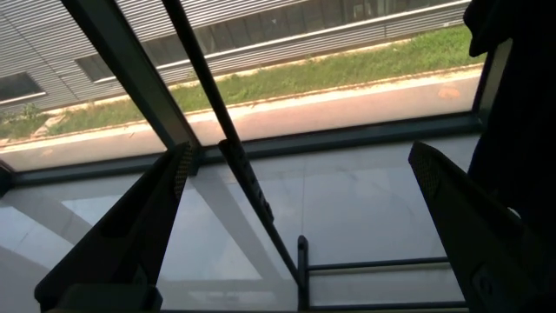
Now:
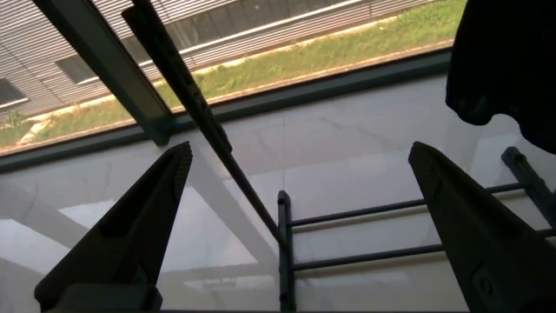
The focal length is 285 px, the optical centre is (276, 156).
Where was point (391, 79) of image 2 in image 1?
[405, 135]
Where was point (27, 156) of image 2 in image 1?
[60, 172]
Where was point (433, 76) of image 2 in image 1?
[444, 136]
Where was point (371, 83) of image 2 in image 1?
[387, 137]
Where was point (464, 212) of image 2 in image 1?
on the gripper
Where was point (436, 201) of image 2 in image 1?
on the gripper
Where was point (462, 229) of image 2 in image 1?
on the gripper
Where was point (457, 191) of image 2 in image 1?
on the gripper
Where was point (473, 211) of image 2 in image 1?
on the gripper
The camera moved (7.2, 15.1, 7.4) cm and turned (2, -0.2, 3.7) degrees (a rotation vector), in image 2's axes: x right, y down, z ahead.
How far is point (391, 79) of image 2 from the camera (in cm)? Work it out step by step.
Match in image 1: (405, 135)
Lens distortion: small
With the camera's turn undone = (405, 135) rotated by (-2, 0.2, -3.7) degrees = (405, 137)
Disparity in y = 137 - 79 = 58 px
Pixels from centre = 137 - 156 = -19 px
Depth = (focal length * move down - pixels from centre * move ahead) / disparity = (285 * 15.1 - (-19) * 7.4) / 58 = (4303.5 - (-140.6)) / 58 = 4444.1 / 58 = 76.6 cm
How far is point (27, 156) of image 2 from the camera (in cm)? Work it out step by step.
Match in image 1: (60, 172)
Lens distortion: small
With the camera's turn undone = (60, 172) rotated by (-2, 0.2, -3.7) degrees = (63, 196)
Disparity in y = 196 - 156 = 40 px
Pixels from centre = 196 - 156 = 40 px
Depth = (focal length * move down - pixels from centre * move ahead) / disparity = (285 * 15.1 - 40 * 7.4) / 40 = (4303.5 - 296) / 40 = 4007.5 / 40 = 100.2 cm
